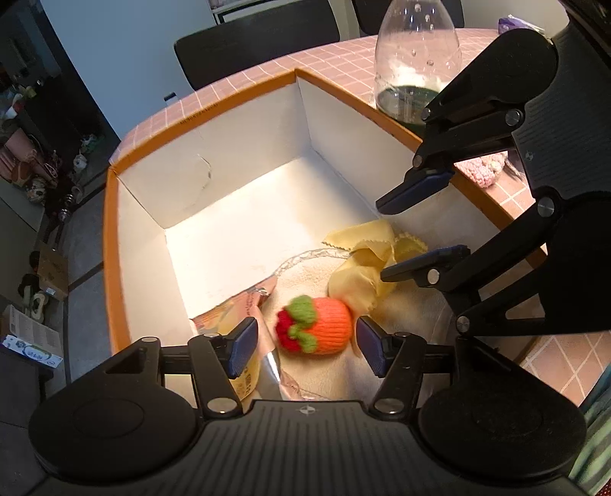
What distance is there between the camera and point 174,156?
0.244 meters

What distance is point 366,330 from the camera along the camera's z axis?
0.133m

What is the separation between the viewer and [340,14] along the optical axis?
1.415 metres

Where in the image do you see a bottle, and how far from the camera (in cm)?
[416,61], 13.0 cm

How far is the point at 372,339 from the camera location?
12.3 centimetres

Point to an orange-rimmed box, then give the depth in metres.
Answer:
[109, 244], 0.163 metres

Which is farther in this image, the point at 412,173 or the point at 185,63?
the point at 185,63

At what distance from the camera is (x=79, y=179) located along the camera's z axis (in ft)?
6.309

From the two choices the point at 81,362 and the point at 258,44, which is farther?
the point at 81,362

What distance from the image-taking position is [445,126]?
0.114 m

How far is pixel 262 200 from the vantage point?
11.76 inches

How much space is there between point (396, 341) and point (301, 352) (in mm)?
104

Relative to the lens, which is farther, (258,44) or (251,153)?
(258,44)

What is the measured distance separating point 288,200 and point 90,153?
309.5cm

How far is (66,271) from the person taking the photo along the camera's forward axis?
51.36 inches

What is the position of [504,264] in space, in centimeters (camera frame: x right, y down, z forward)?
(6.9, 0.4, 8.3)

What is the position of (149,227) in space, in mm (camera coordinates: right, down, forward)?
(-163, -28, 260)

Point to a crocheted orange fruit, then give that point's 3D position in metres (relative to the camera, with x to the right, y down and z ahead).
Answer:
[317, 330], at (0.005, 0.047, 0.173)

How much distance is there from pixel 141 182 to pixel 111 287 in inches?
5.69

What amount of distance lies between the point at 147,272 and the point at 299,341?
0.134 m

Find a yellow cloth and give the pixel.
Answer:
(367, 263)
